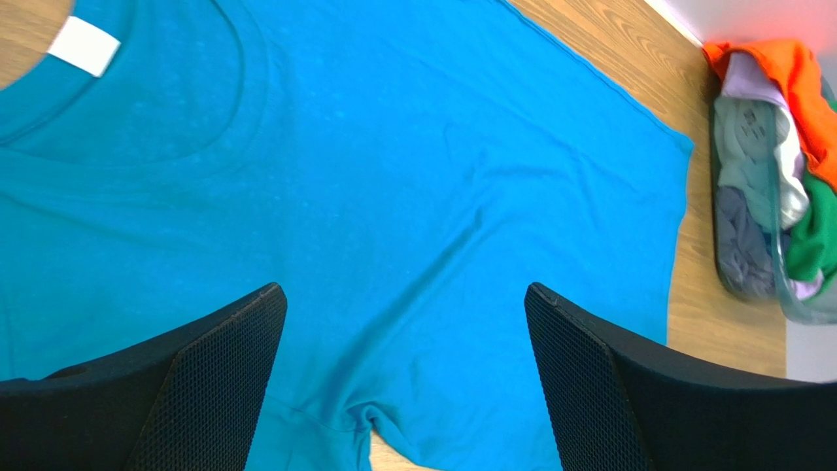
the cloth at (379, 154) left/right of gripper:
left
L/R of the white neck label w.r.t. gripper:
left
measured depth of the white neck label (mm):
245
